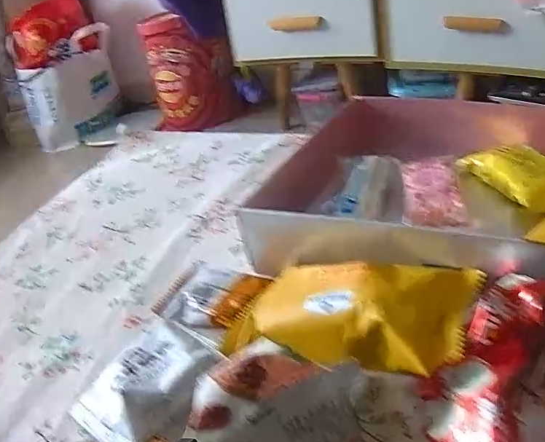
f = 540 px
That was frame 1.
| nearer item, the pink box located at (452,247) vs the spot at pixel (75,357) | pink box located at (452,247) |
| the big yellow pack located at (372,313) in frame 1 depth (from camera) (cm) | 22.3 |
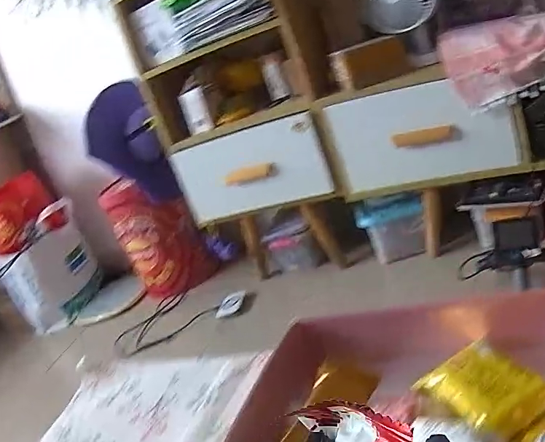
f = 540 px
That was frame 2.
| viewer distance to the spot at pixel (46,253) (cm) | 162.4 |
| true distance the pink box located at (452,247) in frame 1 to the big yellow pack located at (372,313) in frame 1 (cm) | 6.2 |
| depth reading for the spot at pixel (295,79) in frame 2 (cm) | 122.7 |
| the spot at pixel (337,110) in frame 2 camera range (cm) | 107.0 |
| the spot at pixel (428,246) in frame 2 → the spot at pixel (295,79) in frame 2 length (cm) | 48.8 |
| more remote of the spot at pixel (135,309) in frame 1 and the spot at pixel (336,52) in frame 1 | spot at pixel (336,52) in frame 1 |
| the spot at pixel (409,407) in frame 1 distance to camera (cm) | 22.0 |
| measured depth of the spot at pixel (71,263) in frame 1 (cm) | 40.9 |
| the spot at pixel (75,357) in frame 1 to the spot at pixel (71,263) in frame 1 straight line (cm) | 11.6 |
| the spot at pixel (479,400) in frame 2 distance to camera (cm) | 28.6 |
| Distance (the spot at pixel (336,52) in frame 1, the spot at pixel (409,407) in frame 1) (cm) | 107.2 |
